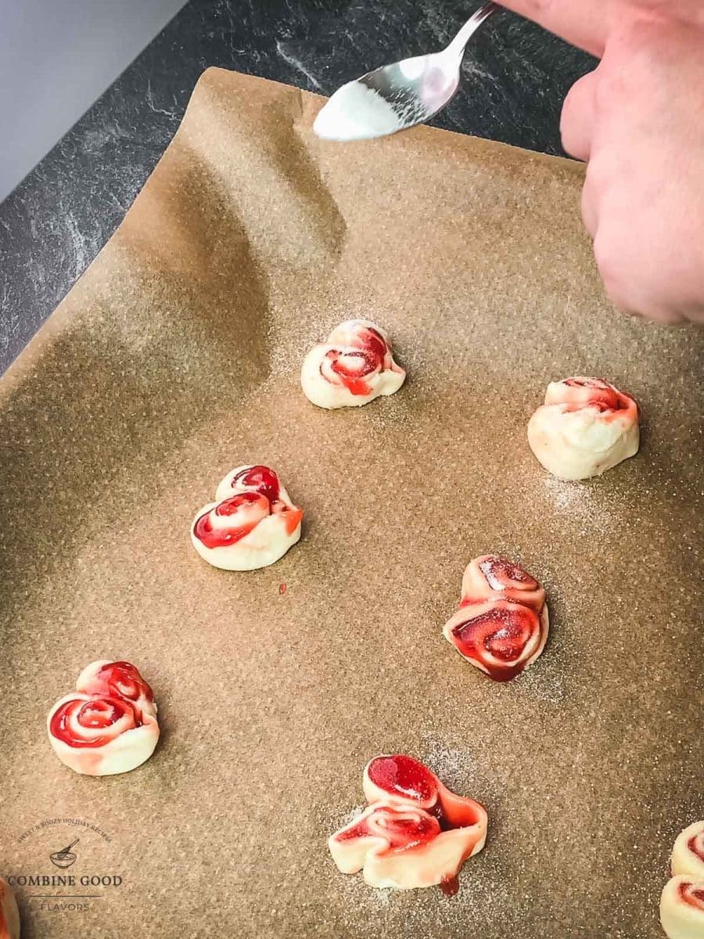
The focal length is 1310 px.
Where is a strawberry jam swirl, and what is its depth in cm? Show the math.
Position in the image: (408, 829)
Edges: (329, 839), (485, 823)
Apparent size = sqrt((485 - 329)^2 + (839 - 823)^2) = 157 px
Actual size ≈ 5.2 cm
Distance = focal length * actual size / apparent size = 1310 * 5.2 / 157 = 43.4 cm
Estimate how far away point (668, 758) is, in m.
0.458
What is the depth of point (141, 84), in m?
0.636
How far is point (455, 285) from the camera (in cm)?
55.6
